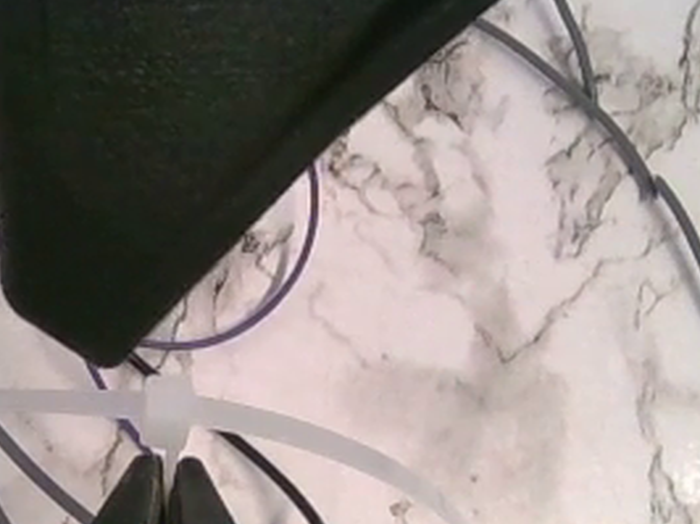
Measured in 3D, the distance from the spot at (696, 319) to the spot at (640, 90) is 7 cm.
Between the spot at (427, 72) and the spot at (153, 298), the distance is 21 cm.
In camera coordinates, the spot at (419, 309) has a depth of 26 cm.
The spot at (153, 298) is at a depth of 9 cm.
